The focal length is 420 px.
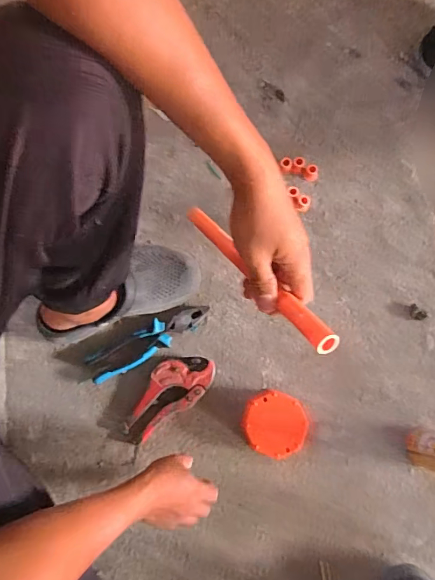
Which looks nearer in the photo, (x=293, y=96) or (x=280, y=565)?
(x=280, y=565)

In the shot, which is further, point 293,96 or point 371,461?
point 293,96

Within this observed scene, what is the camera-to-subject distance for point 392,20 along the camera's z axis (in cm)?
91.9

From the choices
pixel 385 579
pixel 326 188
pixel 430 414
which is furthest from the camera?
pixel 326 188

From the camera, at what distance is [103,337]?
2.479ft

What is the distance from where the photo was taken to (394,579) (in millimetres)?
645

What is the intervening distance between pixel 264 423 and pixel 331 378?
147mm

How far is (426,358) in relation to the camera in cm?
75.0

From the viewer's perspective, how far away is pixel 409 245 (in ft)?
2.621

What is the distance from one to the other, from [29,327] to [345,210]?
2.071 ft

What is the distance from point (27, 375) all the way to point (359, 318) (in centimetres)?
60.3

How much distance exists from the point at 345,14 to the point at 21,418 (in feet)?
3.469

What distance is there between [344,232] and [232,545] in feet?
1.912

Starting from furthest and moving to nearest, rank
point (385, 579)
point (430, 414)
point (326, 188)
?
point (326, 188) > point (430, 414) > point (385, 579)

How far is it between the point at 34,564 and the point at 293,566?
0.469 metres

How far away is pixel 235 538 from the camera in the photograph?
0.690 meters

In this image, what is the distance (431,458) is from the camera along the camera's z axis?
0.645 metres

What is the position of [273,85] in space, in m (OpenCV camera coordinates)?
(0.119, -0.432, 0.893)

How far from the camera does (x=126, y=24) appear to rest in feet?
0.909

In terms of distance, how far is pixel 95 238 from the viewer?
0.485 meters

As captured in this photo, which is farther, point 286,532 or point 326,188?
point 326,188

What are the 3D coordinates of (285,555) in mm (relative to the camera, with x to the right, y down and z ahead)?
(109, 428, 681)

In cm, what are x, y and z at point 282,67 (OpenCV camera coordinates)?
(13.9, -47.5, 90.4)
